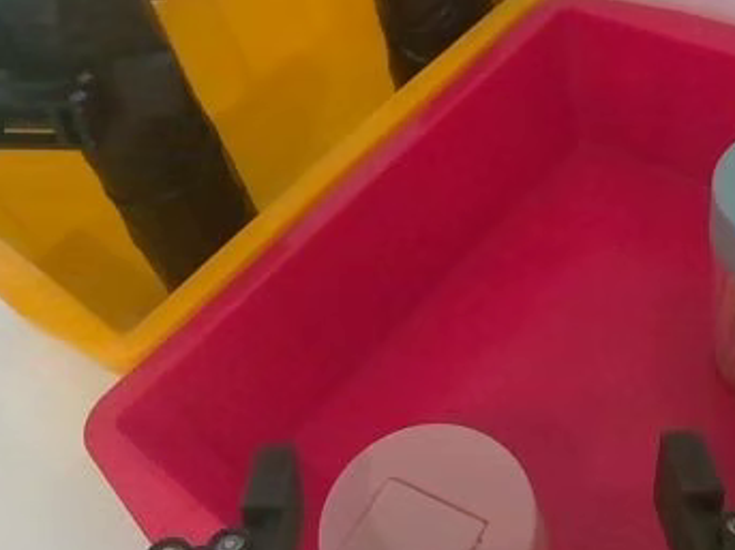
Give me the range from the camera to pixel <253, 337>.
275 mm
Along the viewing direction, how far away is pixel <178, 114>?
294 mm
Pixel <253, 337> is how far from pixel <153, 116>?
81 mm
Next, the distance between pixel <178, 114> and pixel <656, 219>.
182 mm
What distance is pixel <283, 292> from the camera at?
278 mm
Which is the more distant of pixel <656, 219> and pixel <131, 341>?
pixel <656, 219>
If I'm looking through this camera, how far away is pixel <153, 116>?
288 mm
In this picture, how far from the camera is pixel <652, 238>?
319 mm
